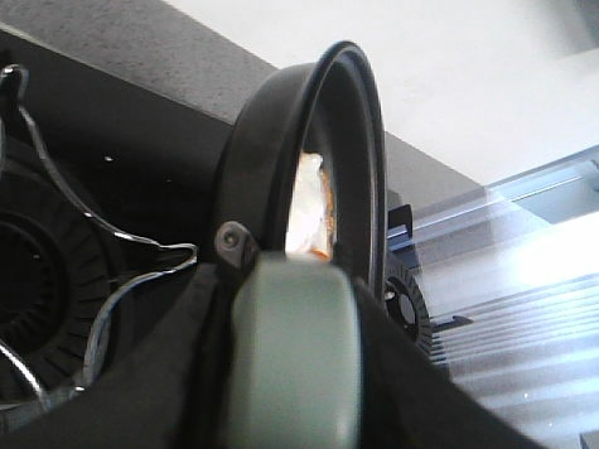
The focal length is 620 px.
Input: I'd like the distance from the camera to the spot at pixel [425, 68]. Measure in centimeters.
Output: 71.8
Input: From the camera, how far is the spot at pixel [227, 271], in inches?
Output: 5.3
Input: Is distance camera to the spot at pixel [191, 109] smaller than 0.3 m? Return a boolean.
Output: False
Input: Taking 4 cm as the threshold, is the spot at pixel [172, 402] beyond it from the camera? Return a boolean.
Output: True
